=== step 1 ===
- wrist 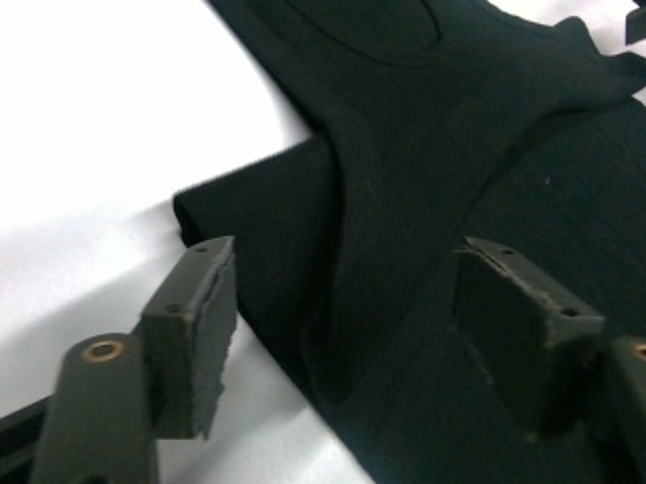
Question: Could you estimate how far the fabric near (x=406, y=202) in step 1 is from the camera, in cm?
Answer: 18.5 centimeters

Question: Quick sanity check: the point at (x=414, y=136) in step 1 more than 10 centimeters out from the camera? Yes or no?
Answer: yes

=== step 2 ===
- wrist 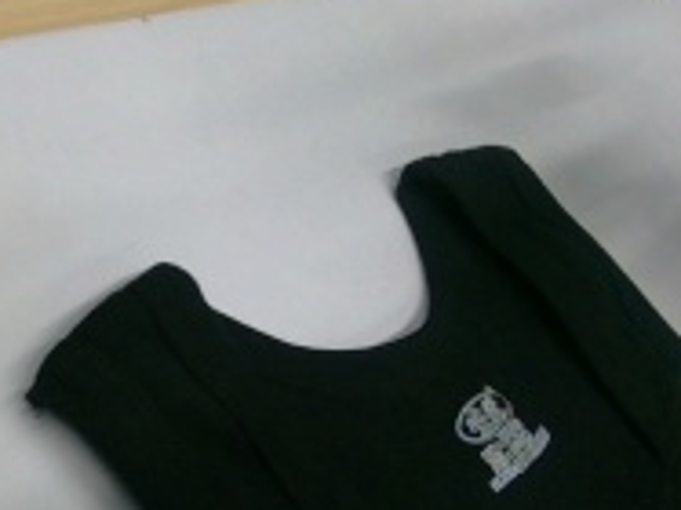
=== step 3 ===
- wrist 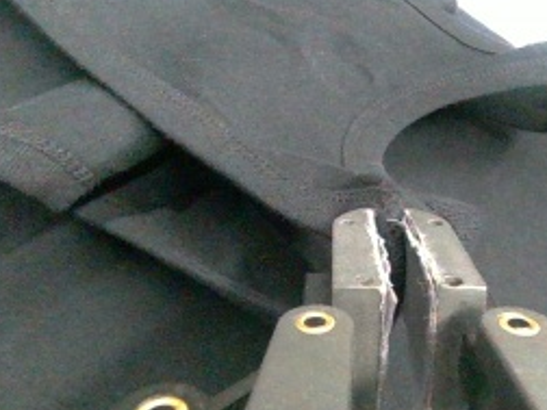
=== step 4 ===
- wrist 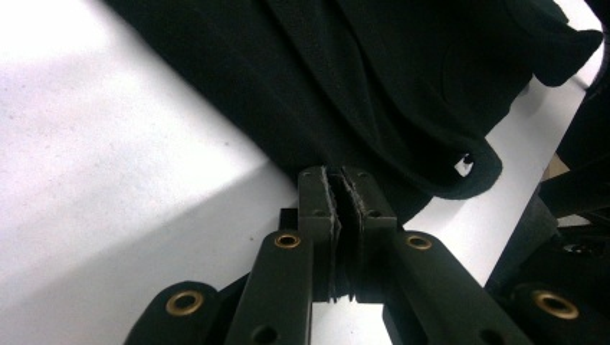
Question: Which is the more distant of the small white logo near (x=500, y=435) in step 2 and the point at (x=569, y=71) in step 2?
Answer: the point at (x=569, y=71) in step 2

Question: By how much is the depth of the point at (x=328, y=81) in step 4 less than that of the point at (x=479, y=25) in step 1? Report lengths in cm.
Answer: 15.3 centimeters

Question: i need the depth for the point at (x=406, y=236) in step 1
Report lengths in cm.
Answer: 17.6 centimeters

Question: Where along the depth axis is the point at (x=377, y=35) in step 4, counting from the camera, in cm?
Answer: 15.5 centimeters

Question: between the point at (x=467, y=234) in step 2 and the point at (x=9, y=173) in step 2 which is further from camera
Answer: the point at (x=467, y=234) in step 2

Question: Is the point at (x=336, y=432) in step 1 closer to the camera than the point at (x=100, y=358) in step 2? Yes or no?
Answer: yes

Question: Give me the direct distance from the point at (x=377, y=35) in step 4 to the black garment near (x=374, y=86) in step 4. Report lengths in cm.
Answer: 3.1 centimeters

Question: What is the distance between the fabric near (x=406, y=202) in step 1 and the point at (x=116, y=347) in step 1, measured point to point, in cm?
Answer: 14.2 centimeters

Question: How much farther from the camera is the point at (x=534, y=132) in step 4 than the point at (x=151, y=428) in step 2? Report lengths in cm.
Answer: 5.5 centimeters

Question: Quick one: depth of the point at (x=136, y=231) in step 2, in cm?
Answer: 21.3 centimeters

